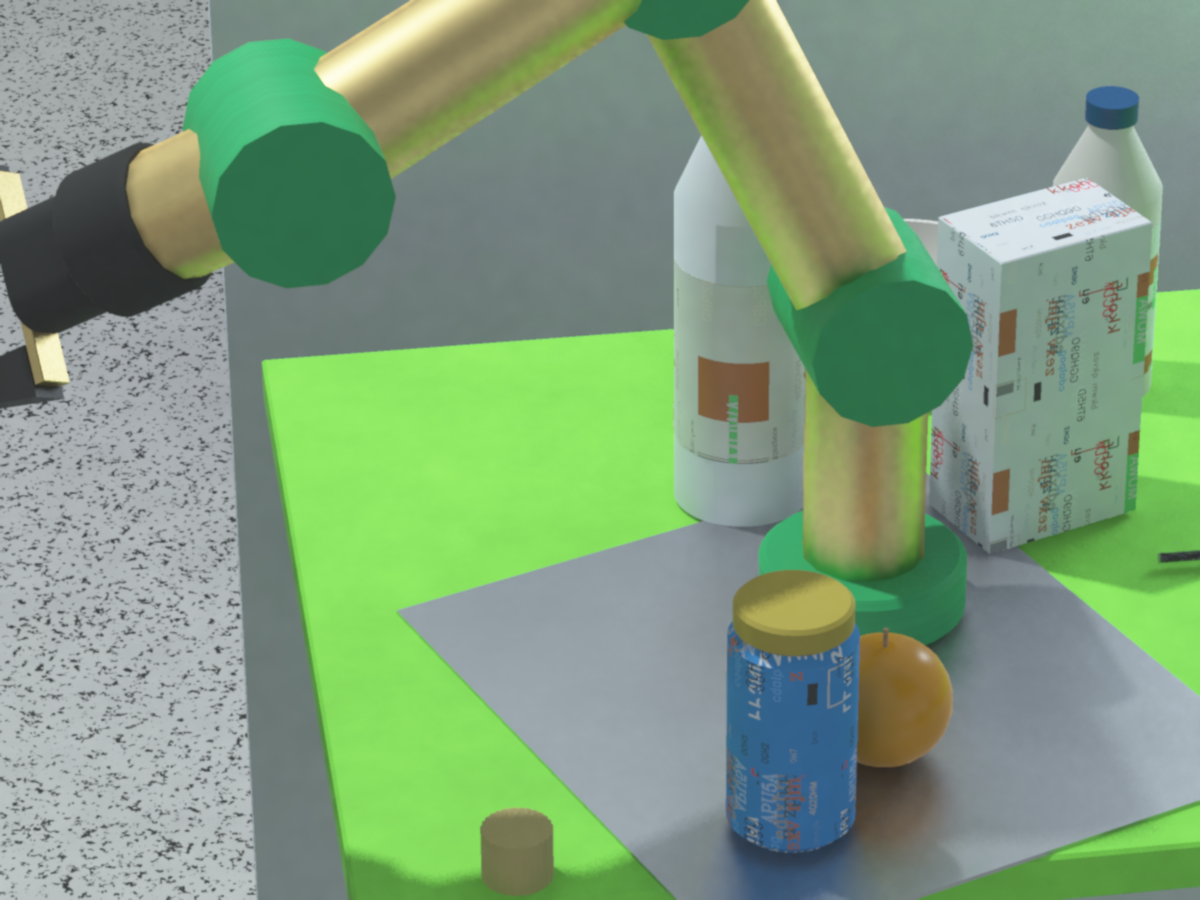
- Length of the straight line joining the point at (276,365) and the jar at (792,711)? Reply in plain English.
- That's roughly 0.59m.
- What depth would a depth sensor at the camera report for the box at (1043,364)? Reply in plain English.
- Depth: 2.48m.
- Between the point at (1073,60) and the point at (506,707), what's closest to the camera? Reply in plain English.
- Pretty sure it's the point at (506,707).
- Checking: how far is the box at (1043,364) from the cap at (517,851)? Reply in plain English.
- About 0.44m, straight-line.
- Guess how far the point at (1170,152) is from the lens. Reply in plain English.
- Somewhere near 2.97m.
- Checking: how far is the jar at (792,711) from my camera right now? Reply in plain English.
- Estimated at 2.24m.
- Let me know the depth of the cap at (517,851). Reply in plain English.
- 2.25m.
